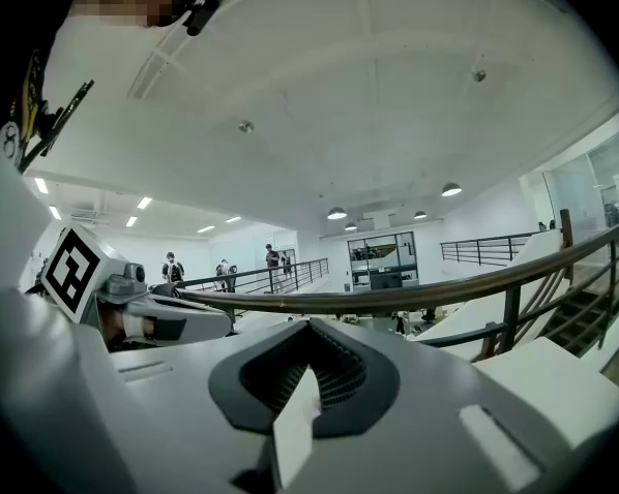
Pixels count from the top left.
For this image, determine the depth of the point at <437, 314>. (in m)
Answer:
5.72 metres
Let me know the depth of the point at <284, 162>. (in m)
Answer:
3.39 metres
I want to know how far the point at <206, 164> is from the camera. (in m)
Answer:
2.25 metres
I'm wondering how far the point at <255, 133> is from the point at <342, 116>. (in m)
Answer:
1.64 metres
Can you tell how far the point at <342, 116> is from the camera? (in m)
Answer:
2.33 metres
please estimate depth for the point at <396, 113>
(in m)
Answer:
2.18 metres
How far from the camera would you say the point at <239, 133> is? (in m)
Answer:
2.34 metres
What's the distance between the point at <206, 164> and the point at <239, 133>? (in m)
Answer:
0.82 metres
